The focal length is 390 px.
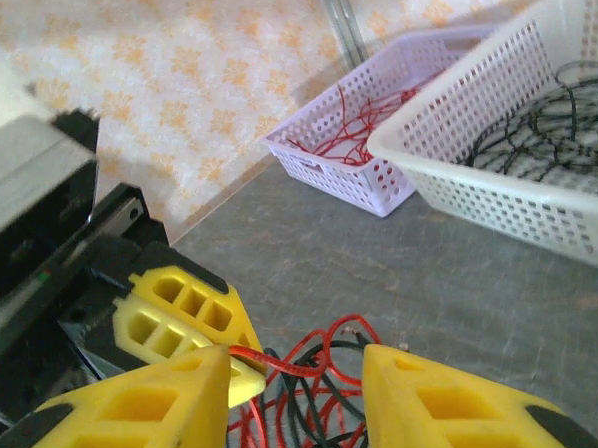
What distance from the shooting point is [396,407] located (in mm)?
67

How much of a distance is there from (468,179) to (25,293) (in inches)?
11.04

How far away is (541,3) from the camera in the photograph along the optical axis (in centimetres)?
47.3

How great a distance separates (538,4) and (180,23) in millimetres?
533

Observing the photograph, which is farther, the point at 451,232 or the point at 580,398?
the point at 451,232

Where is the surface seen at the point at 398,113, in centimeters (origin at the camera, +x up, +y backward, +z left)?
(12.0, -42.1, -10.8)

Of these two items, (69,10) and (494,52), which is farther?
(69,10)

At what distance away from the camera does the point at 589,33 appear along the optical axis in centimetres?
46.6

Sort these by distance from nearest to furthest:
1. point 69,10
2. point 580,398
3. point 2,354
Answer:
point 2,354, point 580,398, point 69,10

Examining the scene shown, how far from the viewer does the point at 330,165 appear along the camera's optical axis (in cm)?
45.7

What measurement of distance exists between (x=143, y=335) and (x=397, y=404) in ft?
0.38

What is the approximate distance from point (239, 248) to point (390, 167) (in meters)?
0.25

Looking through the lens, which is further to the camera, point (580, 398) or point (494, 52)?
point (494, 52)

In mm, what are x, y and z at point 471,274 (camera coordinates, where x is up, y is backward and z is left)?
(-46, -359, -158)

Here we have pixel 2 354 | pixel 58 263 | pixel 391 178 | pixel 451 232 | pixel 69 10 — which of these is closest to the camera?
pixel 2 354

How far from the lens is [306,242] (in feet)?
1.66

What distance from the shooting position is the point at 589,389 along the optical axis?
25.5cm

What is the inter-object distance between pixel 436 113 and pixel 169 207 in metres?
0.51

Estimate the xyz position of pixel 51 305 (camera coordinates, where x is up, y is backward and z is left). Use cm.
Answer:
(-3.0, -14.2, 9.1)

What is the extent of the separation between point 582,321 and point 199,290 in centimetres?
28.2

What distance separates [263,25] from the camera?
0.73 metres

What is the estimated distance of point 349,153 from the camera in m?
0.60

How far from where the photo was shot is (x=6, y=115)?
110mm
